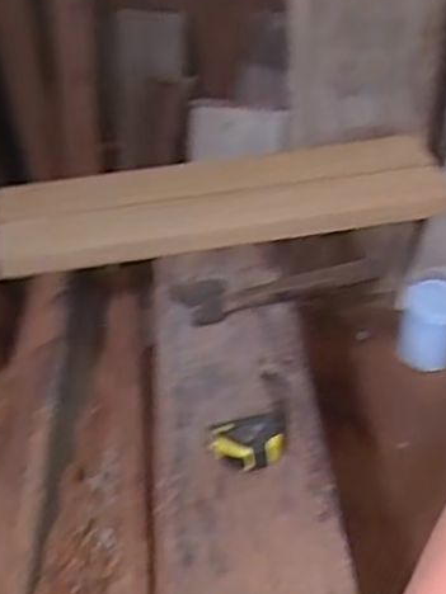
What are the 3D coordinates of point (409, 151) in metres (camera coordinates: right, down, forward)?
(0.351, -0.270, 1.441)

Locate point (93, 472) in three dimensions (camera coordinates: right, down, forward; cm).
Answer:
(-20.5, 27.9, 118.8)

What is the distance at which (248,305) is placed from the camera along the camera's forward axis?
1.14 m

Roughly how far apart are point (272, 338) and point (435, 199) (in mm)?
491

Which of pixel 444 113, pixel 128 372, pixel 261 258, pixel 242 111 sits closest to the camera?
pixel 261 258

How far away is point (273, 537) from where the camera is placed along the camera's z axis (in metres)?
0.82

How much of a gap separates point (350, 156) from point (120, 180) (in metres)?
0.41

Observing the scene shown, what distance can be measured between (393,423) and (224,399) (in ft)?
4.18

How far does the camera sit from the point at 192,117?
2.06 meters

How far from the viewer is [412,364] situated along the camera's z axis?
7.325 feet

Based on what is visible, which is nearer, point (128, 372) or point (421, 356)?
point (128, 372)

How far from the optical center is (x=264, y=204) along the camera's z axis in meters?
1.30

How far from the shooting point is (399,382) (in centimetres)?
221.5

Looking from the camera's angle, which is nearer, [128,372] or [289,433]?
[289,433]

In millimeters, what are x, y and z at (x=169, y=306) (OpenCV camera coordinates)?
(-77, 15, 1121)

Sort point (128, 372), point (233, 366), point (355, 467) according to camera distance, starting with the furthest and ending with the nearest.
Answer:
point (355, 467) > point (128, 372) > point (233, 366)

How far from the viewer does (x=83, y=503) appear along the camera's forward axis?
3.703 feet

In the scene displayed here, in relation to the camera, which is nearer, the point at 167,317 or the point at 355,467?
the point at 167,317

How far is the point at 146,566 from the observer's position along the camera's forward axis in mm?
1044

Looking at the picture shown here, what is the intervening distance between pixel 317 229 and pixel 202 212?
0.20m

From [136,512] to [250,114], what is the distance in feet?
4.12

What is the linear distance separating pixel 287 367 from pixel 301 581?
0.34 meters

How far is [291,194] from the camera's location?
131.9cm
